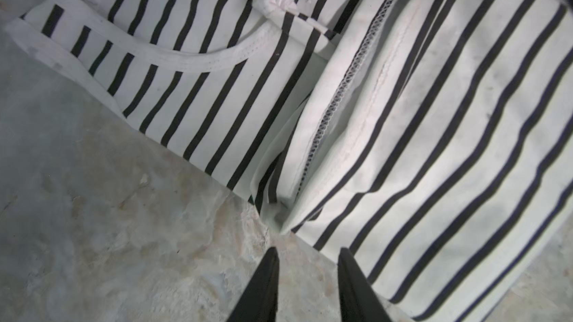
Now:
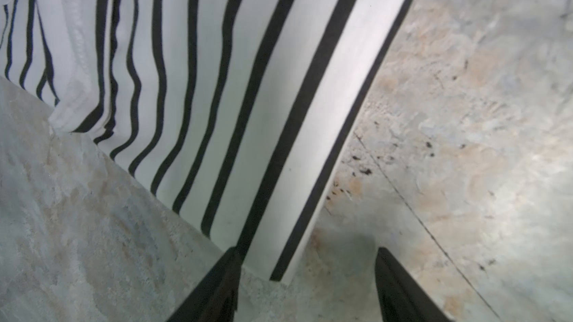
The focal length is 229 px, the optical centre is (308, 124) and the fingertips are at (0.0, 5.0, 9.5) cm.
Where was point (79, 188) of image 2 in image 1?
[160, 243]
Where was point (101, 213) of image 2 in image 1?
[182, 273]
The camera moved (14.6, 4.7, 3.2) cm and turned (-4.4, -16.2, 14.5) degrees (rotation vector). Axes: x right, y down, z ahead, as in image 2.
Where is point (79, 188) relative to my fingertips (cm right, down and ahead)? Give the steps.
Same point in image 1: (160, 243)
Lens distortion: small
Corrected for the turn = (160, 243) rotated by (4.4, 16.2, -14.5) degrees = (269, 231)
Disparity in x = 269 − 79 = 190 px
Pixels from centre = 269 − 308 = -39 px
Depth = (focal length × move right − pixels from centre × move ahead) / disparity = (229 × 14.6 − (-39) × 3.2) / 190 = (3343.4 − (-124.8)) / 190 = 3468.2 / 190 = 18.3 cm
Right of the camera ≈ -18.4 cm
Down from the camera ≈ 4.8 cm
From the fingertips = (right, down, depth) − fingertips = (-18.4, 4.8, 18.3) − (0.0, 5.0, 9.5) = (-18.4, -0.2, 8.8) cm
Between the fingers? no
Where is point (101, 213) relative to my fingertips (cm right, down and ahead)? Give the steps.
Same point in image 1: (182, 273)
Lens distortion: small
Corrected for the turn = (182, 273) rotated by (4.4, 16.2, -14.5) degrees = (292, 254)
Disparity in x = 292 − 101 = 191 px
Pixels from centre = 292 − 308 = -16 px
Depth = (focal length × move right − pixels from centre × move ahead) / disparity = (229 × 14.6 − (-16) × 3.2) / 191 = (3343.4 − (-51.2)) / 191 = 3394.6 / 191 = 17.8 cm
Right of the camera ≈ -16.2 cm
Down from the camera ≈ 6.5 cm
From the fingertips = (right, down, depth) − fingertips = (-16.2, 6.5, 17.8) − (0.0, 5.0, 9.5) = (-16.2, 1.5, 8.3) cm
Between the fingers? no
